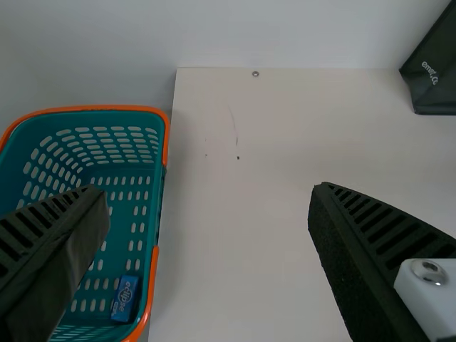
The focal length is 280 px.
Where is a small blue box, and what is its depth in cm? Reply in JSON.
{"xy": [125, 298], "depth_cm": 50.0}
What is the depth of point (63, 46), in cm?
55.6
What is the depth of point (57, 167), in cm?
54.7
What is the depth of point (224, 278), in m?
0.408
